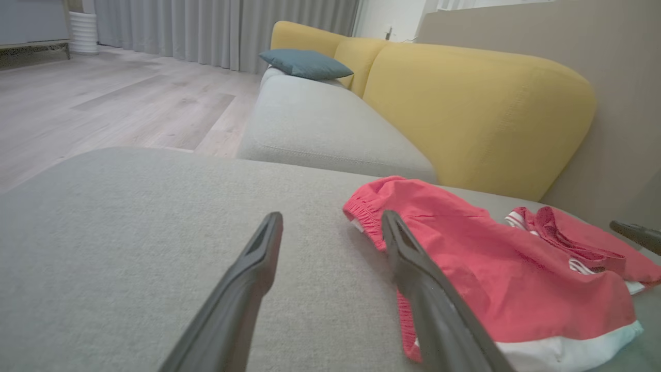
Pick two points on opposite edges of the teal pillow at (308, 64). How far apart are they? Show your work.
True span ≈ 66.3 cm
Edges: (259, 55), (352, 72)
Span in the image = √((352 - 259)² + (72 - 55)²) = 95 px
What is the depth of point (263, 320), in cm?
20.0
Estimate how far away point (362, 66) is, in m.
1.681
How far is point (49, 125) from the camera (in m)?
1.091
